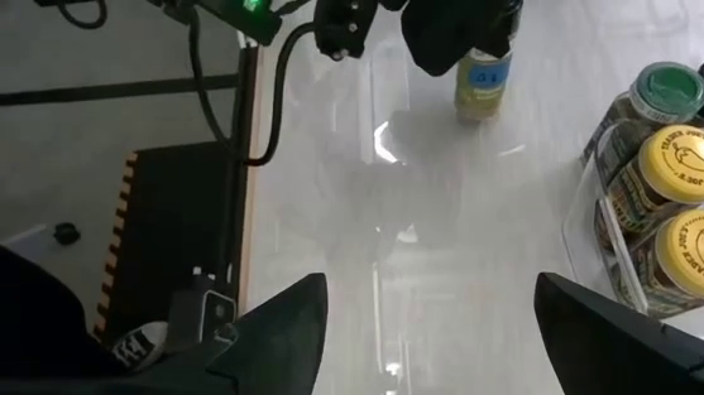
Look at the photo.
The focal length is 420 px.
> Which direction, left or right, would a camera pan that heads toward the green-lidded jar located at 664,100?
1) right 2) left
1
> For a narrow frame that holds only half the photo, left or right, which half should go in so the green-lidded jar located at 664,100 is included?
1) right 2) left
1
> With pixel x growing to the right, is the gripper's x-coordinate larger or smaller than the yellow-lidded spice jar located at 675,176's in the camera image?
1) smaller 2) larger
1
